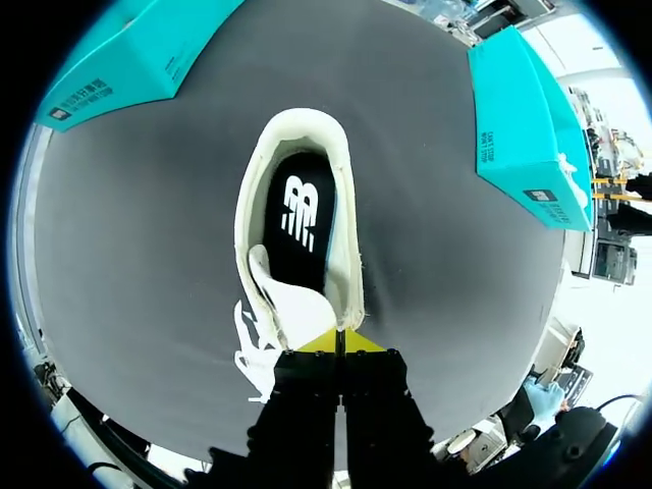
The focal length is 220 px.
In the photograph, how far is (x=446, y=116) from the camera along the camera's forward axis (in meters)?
0.235

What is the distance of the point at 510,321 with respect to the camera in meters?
0.347

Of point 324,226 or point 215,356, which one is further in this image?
point 215,356

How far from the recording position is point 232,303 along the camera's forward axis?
0.654 ft

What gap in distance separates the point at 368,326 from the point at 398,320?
4.2 centimetres

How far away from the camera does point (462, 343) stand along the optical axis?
0.987 ft

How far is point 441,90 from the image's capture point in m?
0.228

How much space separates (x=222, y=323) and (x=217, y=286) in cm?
4.3

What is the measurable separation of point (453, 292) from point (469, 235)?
0.085 m

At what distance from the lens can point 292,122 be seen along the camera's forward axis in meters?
0.093

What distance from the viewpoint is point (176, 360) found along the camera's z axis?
0.186 metres

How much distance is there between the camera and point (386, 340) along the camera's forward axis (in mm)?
254

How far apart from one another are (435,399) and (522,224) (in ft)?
1.258

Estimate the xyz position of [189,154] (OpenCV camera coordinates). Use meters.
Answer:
(-0.159, -0.101, 0.165)

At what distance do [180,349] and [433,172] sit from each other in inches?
15.20

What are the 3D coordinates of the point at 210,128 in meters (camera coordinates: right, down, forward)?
(-0.139, -0.128, 0.167)

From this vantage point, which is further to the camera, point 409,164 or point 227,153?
point 409,164

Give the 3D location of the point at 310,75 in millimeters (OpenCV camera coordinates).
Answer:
(-37, -200, 183)

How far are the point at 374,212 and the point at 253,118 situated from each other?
166 mm

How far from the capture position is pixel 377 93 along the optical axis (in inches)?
8.11

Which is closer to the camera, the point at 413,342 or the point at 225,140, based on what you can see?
the point at 225,140

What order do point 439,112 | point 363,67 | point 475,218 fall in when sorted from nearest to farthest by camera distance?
point 363,67, point 439,112, point 475,218

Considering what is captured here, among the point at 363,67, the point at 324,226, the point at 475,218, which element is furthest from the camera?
the point at 475,218
